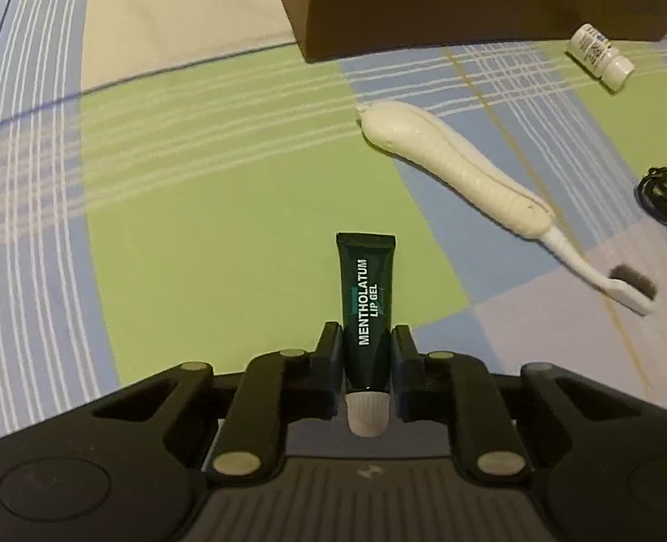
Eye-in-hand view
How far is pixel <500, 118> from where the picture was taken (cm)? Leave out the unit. 22.9
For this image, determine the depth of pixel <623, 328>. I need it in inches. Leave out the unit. 7.4
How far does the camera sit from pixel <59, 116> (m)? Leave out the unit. 0.200
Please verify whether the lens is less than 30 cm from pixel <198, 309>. Yes
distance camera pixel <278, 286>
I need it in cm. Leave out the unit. 18.2
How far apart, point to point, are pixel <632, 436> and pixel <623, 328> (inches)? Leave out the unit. 6.3
